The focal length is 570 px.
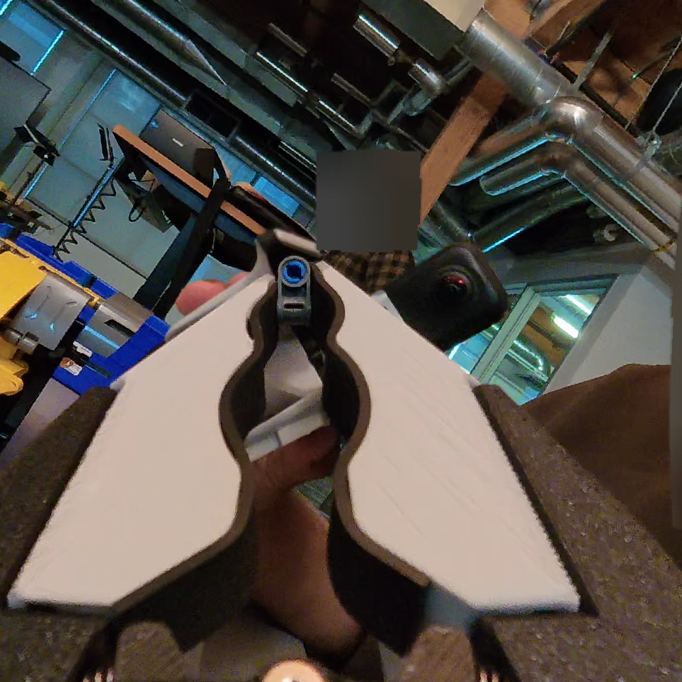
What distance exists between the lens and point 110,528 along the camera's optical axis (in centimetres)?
7.0

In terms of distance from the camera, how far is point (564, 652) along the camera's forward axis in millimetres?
62

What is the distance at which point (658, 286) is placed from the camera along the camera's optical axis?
328.1 cm

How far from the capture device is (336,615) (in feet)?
1.180

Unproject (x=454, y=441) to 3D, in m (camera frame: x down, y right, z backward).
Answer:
(0.015, 0.016, -0.087)

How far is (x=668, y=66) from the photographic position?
3200 millimetres

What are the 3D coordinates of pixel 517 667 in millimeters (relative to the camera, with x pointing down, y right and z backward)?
(33, 17, -60)

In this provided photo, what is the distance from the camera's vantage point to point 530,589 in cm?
6.7

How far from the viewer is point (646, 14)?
10.038 ft

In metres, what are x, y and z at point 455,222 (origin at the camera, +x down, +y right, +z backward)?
(-0.918, 0.854, -4.508)

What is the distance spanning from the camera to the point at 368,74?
14.861 feet

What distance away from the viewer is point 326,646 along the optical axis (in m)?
0.364
